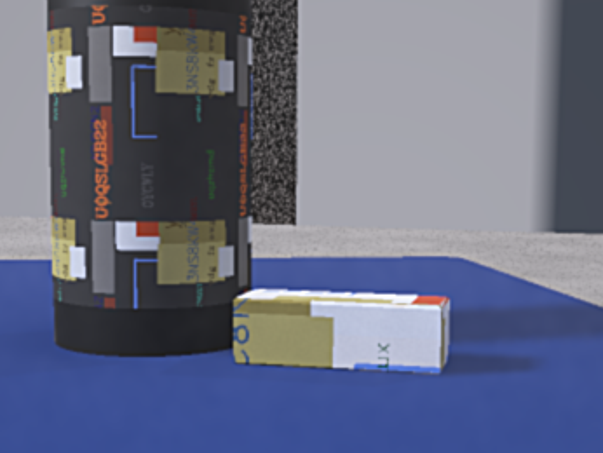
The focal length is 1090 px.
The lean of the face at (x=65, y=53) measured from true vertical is 0°.
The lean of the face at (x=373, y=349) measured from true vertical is 0°.
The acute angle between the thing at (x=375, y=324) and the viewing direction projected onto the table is 76°.
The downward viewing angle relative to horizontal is 4°.
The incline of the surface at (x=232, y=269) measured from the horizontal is 90°.
